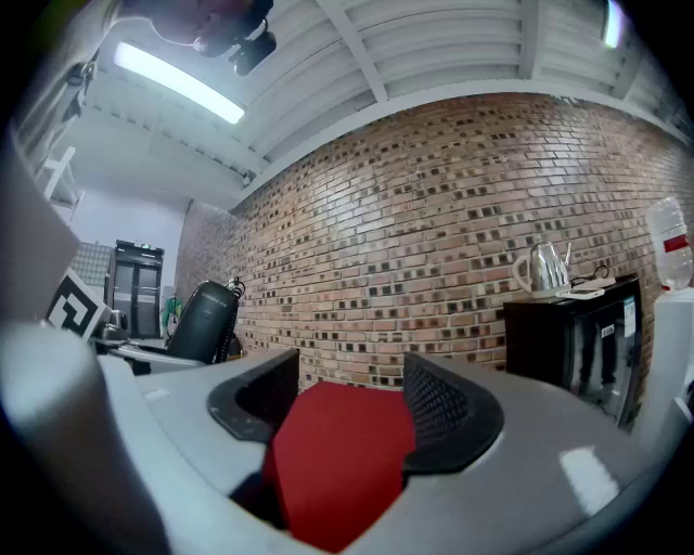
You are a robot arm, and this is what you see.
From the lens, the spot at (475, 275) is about 63.3 centimeters away.
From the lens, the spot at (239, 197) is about 182.0 centimeters away.
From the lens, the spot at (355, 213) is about 96.8 centimeters away.
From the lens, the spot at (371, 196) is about 93.0 centimeters away.
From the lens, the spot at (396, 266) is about 81.2 centimeters away.
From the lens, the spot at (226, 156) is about 151.2 centimeters away.
